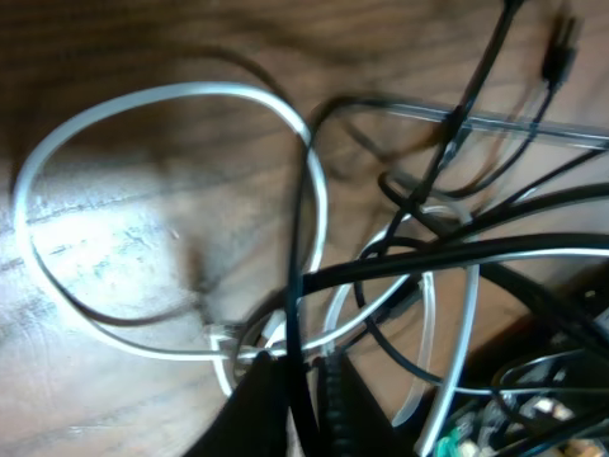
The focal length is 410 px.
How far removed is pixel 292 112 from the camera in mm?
135

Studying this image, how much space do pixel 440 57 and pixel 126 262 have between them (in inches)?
5.37

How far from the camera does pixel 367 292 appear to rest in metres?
0.198

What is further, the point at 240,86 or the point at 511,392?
the point at 511,392

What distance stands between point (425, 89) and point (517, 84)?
0.196 feet

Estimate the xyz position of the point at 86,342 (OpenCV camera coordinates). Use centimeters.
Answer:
(-7.1, 3.7, 13.3)

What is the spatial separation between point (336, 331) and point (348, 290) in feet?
0.068

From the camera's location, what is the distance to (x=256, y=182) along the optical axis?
14.0 cm

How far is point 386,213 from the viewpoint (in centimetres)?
18.2

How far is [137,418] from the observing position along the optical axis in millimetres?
159

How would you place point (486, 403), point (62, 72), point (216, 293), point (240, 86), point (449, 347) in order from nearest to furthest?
point (62, 72) < point (240, 86) < point (216, 293) < point (449, 347) < point (486, 403)

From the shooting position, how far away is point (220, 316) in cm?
15.8

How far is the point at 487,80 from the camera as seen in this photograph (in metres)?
0.179

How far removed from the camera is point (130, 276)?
0.428 ft

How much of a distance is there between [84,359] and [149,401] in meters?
0.035

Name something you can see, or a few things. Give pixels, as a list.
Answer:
- black cable strand (466,254)

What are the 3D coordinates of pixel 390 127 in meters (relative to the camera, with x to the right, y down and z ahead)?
(0.033, -0.039, 0.161)
